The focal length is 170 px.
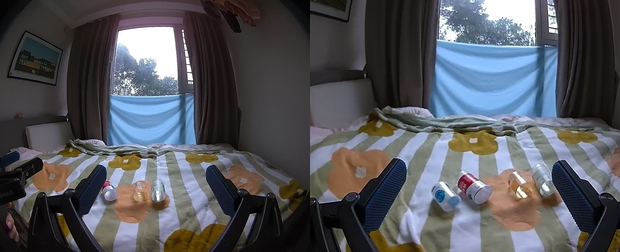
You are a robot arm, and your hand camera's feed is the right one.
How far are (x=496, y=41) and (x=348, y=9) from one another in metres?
1.234

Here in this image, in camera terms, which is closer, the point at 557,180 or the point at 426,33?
the point at 557,180

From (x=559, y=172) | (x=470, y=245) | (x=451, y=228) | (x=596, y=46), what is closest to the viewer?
(x=559, y=172)

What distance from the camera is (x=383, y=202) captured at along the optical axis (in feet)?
0.269

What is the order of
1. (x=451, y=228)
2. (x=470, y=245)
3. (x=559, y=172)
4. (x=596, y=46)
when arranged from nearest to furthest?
(x=559, y=172)
(x=470, y=245)
(x=451, y=228)
(x=596, y=46)

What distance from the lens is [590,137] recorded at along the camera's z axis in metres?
0.723

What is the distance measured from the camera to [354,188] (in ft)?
1.438

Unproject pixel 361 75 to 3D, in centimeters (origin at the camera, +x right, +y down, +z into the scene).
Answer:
(-82.6, -37.3, 115.2)

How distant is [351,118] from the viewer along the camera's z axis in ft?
3.104

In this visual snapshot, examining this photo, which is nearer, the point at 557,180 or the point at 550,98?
the point at 557,180

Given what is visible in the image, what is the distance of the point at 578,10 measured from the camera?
91.3 cm

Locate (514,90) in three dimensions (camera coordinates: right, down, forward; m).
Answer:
(0.402, -0.286, 1.361)

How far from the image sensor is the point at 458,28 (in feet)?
4.137

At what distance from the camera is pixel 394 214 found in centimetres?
38.3

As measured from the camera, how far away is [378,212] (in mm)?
76

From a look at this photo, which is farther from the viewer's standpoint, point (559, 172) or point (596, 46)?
point (596, 46)

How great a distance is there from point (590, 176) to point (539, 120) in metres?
0.679

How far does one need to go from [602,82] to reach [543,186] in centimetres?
126.8

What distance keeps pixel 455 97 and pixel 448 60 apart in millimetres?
302

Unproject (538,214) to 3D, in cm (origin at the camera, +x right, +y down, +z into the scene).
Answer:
(18.2, 23.6, 38.1)

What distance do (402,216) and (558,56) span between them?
1.419 m

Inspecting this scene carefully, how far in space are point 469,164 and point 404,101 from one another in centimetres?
78.8

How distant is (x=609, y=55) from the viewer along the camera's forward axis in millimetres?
1010
